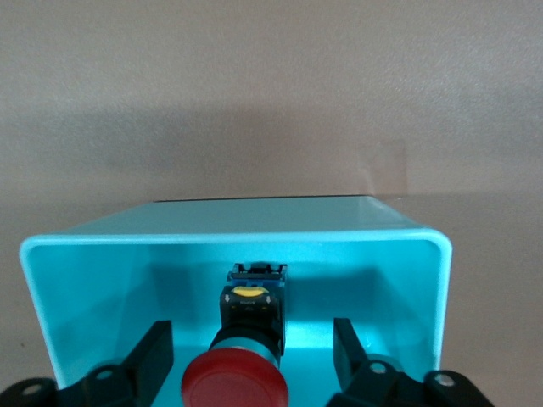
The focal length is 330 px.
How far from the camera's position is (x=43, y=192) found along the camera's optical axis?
18.4cm

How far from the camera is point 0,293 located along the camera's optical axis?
20.7 cm

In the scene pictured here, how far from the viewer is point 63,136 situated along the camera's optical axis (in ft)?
0.571

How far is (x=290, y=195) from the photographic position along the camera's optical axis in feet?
0.565

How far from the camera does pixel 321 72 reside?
154mm

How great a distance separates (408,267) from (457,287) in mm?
68

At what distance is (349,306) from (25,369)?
8.74 inches

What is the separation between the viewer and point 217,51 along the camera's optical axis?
155 millimetres

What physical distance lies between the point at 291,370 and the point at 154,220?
4.50 inches

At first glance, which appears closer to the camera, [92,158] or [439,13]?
[439,13]

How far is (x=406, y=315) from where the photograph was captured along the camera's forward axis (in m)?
0.134

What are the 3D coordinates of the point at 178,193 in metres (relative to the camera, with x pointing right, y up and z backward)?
(-0.052, 0.007, -0.177)

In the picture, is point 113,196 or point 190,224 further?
point 113,196

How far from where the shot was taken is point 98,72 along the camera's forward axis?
0.163 metres

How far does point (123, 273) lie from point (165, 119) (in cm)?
8.0

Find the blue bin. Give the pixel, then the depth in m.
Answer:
(103, 255), 0.148 m

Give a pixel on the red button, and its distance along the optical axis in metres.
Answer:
(236, 389), 0.107 metres

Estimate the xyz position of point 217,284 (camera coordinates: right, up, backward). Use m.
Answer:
(-0.033, -0.045, -0.190)
